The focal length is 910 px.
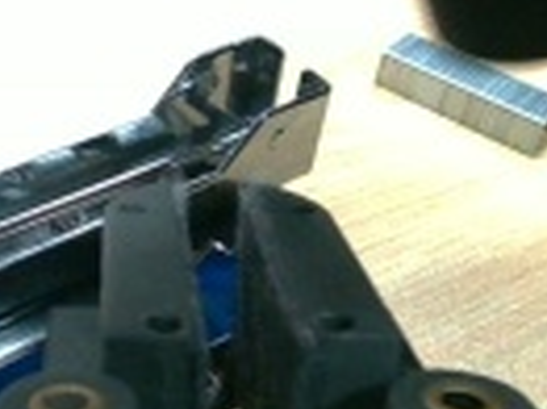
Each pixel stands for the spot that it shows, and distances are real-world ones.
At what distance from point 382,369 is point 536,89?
0.13 m

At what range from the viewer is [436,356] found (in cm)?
14.2

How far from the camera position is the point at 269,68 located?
11.0cm

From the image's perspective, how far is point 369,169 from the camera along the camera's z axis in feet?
0.58

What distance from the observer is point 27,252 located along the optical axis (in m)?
0.09

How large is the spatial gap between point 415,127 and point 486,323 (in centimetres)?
5.4

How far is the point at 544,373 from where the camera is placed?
0.473 feet

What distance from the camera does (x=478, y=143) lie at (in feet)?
0.62

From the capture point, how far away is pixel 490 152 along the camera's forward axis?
0.19 metres

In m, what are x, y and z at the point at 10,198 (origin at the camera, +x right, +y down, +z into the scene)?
(-0.028, -0.001, 0.094)

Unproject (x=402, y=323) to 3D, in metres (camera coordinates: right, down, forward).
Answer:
(0.019, 0.019, 0.147)

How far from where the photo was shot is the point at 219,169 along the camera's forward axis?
0.347 feet

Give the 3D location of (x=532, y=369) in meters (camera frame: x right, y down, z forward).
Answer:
(0.038, 0.025, 0.144)

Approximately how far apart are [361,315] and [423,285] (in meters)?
0.08

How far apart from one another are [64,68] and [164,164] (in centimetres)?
9.2

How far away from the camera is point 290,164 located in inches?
4.70
